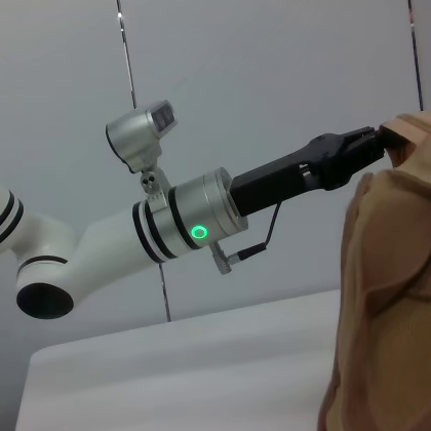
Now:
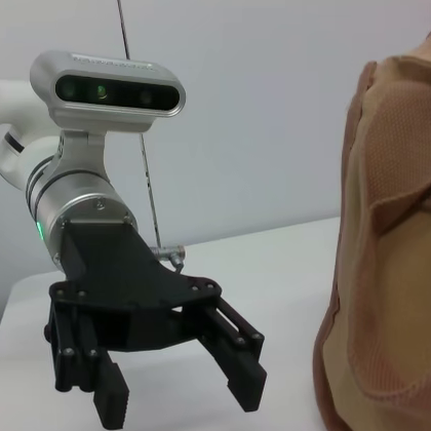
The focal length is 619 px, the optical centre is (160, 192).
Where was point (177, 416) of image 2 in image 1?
out of view
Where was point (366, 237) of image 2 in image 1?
[361, 319]
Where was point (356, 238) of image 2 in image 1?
[353, 319]
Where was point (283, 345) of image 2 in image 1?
[287, 413]
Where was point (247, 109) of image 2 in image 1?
hidden
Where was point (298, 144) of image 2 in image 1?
[302, 224]
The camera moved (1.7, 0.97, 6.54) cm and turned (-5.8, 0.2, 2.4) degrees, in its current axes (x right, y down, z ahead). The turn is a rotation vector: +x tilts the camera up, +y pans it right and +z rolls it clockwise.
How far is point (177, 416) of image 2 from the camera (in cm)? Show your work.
Same point in image 1: out of view, so can't triangulate
Estimated depth ~ 44.0 cm
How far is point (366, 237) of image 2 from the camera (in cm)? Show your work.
Same point in image 1: (361, 319)
Lens distortion: small
Corrected for the turn = (361, 319) rotated by (5.8, -0.2, -2.4) degrees = (359, 246)
Disparity in y = 246 - 237 = 9 px, too small to triangulate
Estimated depth ~ 32.8 cm
